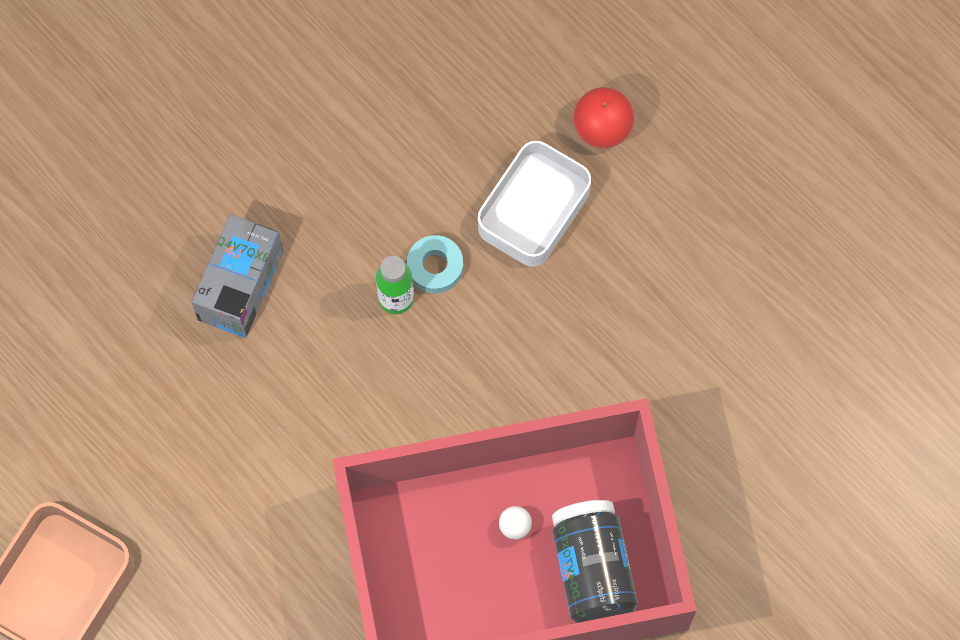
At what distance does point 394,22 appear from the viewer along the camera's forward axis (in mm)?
3216

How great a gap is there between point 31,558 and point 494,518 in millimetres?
563

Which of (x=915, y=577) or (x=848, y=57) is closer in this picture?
(x=915, y=577)

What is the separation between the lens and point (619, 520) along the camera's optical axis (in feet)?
9.720

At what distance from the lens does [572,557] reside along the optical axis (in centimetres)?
292.3

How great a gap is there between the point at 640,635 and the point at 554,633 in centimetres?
14.0

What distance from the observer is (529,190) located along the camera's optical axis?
10.304 feet

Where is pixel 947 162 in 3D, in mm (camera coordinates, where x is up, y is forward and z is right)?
(200, 3153, 595)

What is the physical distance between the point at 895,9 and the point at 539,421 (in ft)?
2.498

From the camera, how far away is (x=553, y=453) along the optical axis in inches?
119.51

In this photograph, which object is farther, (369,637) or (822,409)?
(822,409)

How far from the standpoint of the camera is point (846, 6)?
3220mm

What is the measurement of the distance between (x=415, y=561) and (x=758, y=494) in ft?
1.398

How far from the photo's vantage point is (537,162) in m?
3.152

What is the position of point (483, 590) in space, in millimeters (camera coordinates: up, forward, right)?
(-326, 2984, 4)

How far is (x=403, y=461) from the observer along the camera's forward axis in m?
2.939
